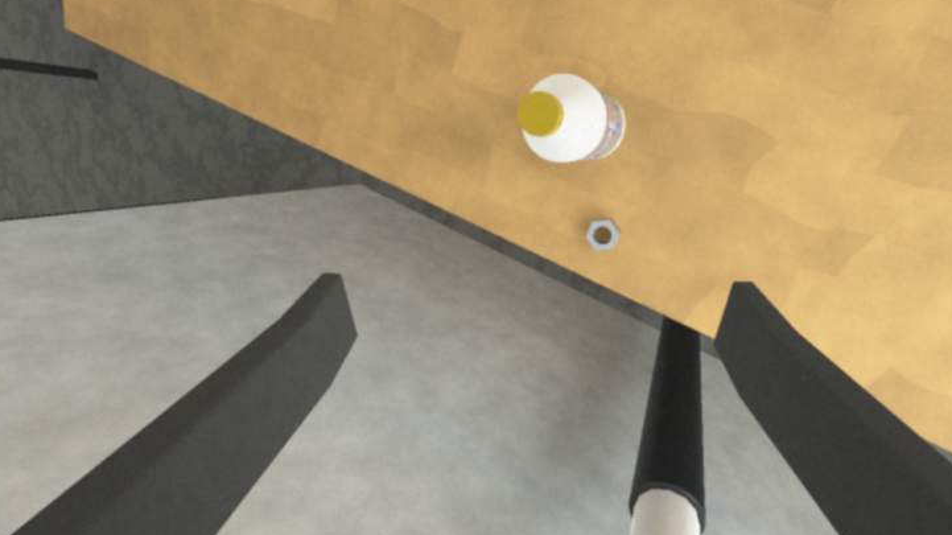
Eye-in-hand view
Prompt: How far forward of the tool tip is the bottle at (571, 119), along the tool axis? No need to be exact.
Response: 23 centimetres

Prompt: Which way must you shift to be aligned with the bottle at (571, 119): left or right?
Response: right

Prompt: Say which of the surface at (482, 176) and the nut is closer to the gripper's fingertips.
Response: the nut

